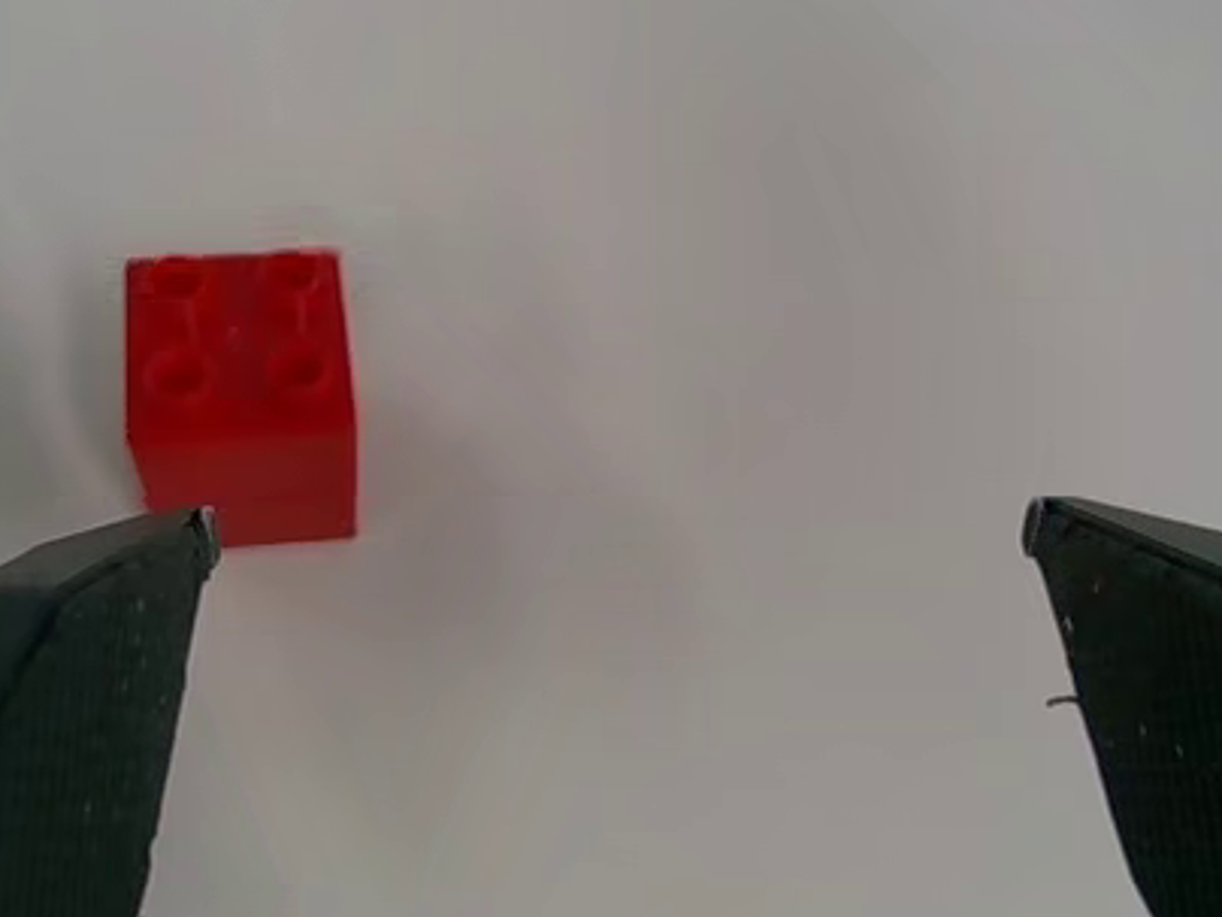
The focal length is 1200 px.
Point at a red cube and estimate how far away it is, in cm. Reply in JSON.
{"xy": [240, 391], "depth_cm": 15.0}
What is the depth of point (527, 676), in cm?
18.1
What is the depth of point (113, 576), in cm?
8.1
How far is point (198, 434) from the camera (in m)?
0.15
